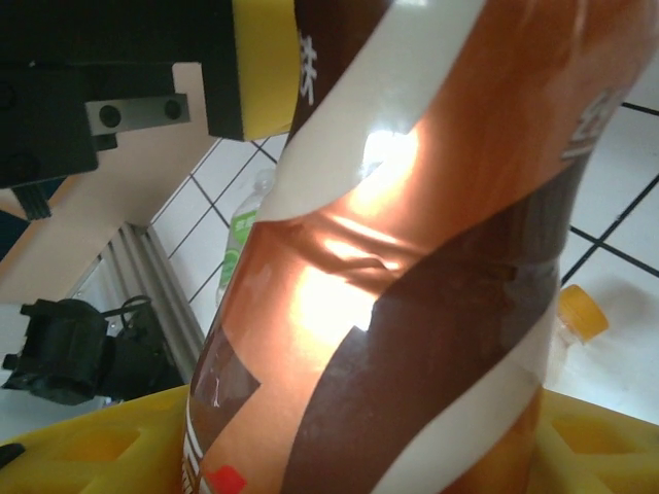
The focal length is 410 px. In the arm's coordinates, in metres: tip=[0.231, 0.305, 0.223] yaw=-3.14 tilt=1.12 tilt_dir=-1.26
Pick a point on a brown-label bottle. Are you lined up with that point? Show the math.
Brown-label bottle: at (374, 357)
Spot straight below the gripper: (338, 401)
Error right in the picture ≈ 0.027 m
Error up in the picture ≈ -0.004 m
Picture right, in the arm's axes = (cos(yaw), sin(yaw)) = (cos(-3.14), sin(-3.14)) = (-1.000, -0.002)
Picture up, in the arm's axes = (-sin(yaw), cos(yaw)) = (0.002, -1.000)
Move = error right × picture right + error up × picture up = 0.027 × (-1.000, -0.002) + (-0.004) × (0.002, -1.000) = (-0.027, 0.004) m
New position = tip + move = (0.231, 0.305) + (-0.027, 0.004) = (0.204, 0.309) m
Distance to move = √((-0.027)² + 0.004²) = 0.027 m
Lined up (within 0.02 m)? 0.027 ≥ 0.02, so no
